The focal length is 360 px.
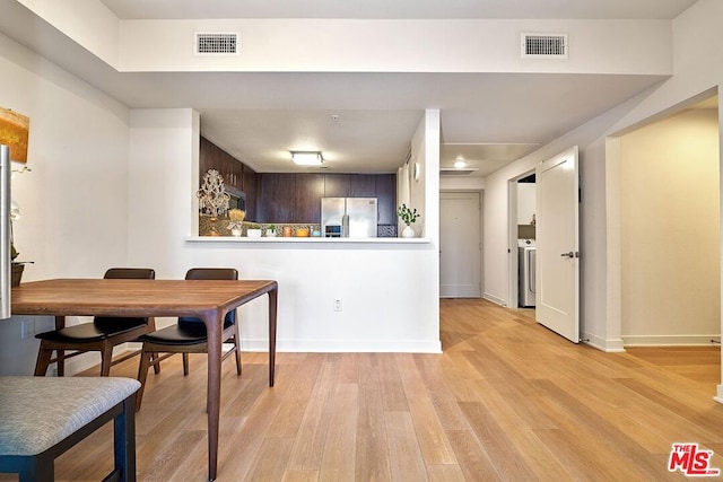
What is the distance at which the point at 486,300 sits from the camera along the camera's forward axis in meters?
6.09

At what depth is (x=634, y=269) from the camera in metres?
3.41

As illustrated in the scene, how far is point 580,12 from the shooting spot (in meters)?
2.43

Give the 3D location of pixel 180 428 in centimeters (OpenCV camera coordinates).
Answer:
(-92, 96, 185)

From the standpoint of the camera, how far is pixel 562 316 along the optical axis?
3752 mm

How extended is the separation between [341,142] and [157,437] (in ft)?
11.6

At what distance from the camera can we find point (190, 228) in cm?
318

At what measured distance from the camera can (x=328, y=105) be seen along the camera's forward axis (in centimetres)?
308

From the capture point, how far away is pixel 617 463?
1558mm

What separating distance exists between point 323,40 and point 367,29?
12.3 inches

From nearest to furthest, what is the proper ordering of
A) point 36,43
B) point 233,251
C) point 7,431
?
point 7,431, point 36,43, point 233,251

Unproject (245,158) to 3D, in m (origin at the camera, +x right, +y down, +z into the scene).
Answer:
(-1.66, -1.19, 5.21)

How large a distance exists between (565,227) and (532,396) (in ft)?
6.83

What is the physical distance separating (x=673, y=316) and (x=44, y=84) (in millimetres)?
5434

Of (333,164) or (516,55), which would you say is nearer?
(516,55)

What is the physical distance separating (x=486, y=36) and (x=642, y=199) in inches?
88.9

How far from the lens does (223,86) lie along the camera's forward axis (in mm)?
2734

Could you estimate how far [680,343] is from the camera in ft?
11.2

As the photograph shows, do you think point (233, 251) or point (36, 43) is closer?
point (36, 43)

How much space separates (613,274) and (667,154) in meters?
1.31

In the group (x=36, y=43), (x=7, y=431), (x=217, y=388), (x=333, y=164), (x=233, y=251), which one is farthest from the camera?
(x=333, y=164)

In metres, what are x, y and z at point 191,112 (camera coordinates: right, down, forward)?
(-1.51, -1.14, 3.21)

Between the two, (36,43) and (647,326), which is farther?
(647,326)
